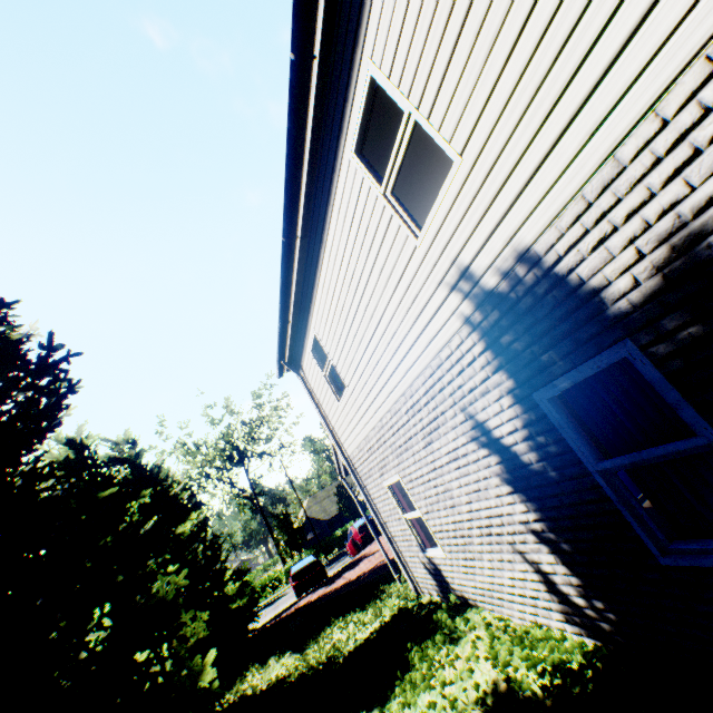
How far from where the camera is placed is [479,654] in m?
4.77

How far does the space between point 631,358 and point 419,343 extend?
94.3 inches

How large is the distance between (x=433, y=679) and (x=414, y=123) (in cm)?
658

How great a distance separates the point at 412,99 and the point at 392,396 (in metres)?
3.90

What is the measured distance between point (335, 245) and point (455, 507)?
14.4 feet

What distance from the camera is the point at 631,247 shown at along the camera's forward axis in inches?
87.8

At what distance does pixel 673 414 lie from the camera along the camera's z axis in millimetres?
2656

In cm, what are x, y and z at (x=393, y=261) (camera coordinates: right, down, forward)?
(46, -118, 441)

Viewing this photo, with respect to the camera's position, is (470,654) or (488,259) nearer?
(488,259)

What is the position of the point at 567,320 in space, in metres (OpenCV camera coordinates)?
(1.63, -0.28, 2.76)

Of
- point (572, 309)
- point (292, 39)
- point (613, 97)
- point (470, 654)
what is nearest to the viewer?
point (613, 97)

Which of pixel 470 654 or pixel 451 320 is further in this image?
pixel 470 654

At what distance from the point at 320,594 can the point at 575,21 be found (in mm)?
16539

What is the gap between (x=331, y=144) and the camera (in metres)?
4.65

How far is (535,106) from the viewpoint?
2.41 metres

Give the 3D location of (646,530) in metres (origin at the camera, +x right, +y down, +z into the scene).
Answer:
(2.33, 1.40, 2.86)

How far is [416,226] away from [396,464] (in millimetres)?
4398

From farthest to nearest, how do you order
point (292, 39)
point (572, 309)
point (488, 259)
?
point (292, 39) → point (488, 259) → point (572, 309)

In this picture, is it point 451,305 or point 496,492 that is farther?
point 496,492

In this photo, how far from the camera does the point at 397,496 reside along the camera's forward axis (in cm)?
749

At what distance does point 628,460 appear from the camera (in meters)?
2.74

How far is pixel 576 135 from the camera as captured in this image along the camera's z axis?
2262 millimetres

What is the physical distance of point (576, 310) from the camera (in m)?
2.67
